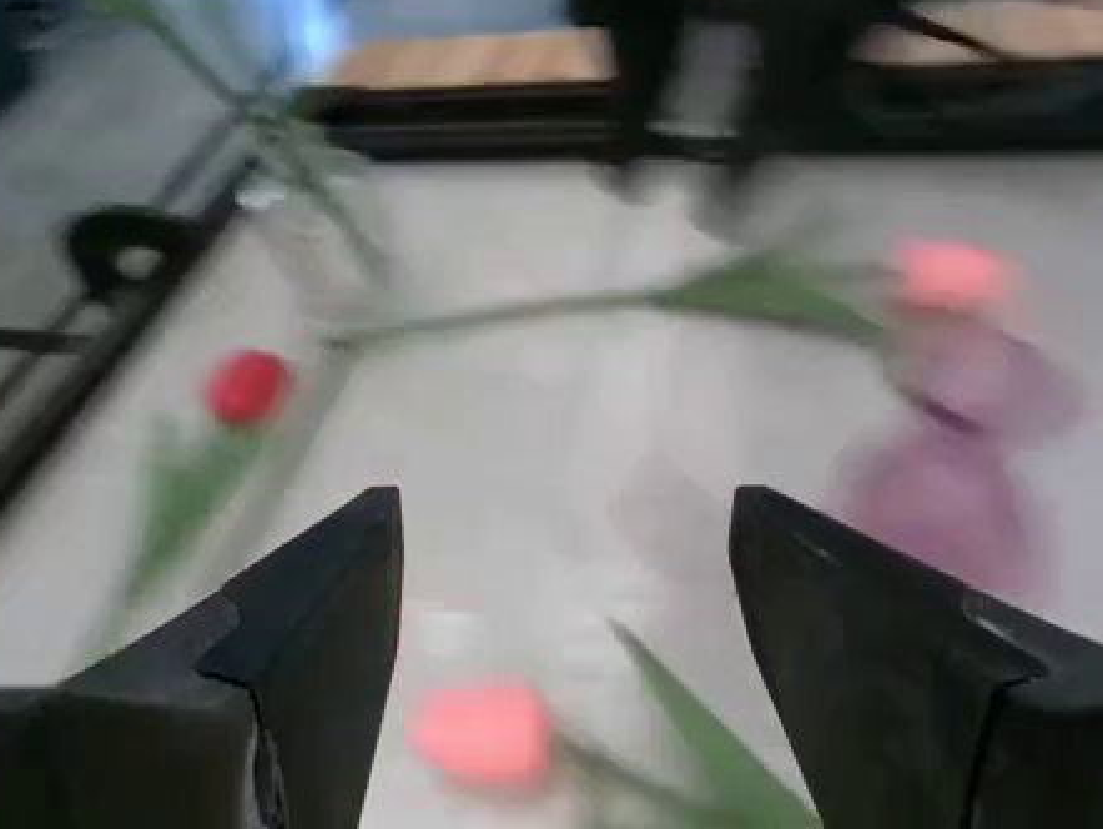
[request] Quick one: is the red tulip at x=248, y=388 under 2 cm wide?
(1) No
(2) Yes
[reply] (1) No
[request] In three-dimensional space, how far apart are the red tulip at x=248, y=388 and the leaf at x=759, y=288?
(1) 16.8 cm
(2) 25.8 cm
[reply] (2) 25.8 cm
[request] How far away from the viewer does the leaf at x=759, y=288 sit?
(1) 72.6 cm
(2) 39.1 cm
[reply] (2) 39.1 cm
